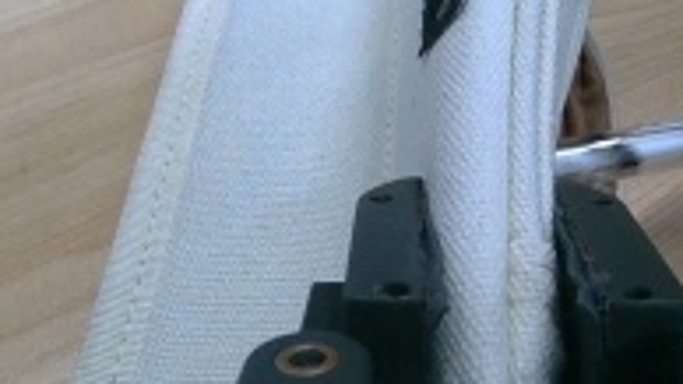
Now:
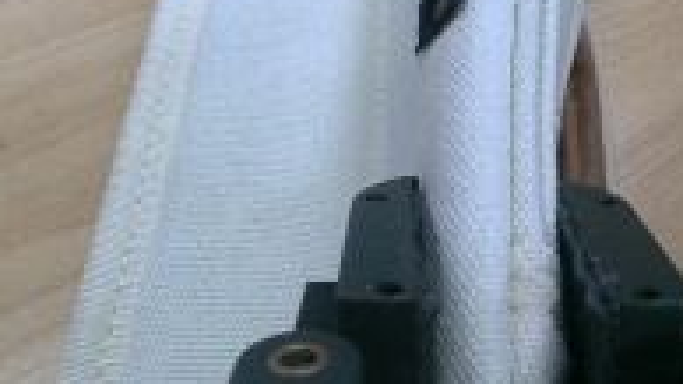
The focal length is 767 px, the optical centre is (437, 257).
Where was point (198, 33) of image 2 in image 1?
[215, 62]
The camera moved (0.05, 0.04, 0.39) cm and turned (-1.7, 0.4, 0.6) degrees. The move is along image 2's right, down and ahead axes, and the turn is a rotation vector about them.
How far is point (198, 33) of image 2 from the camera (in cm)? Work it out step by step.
Same point in image 1: (215, 62)
Lens distortion: small
With the camera's turn undone = (215, 62) rotated by (1.7, -0.4, -0.6) degrees = (205, 40)
Disparity in x = 205 - 198 = 7 px, too small to triangulate
Depth: about 19.3 cm
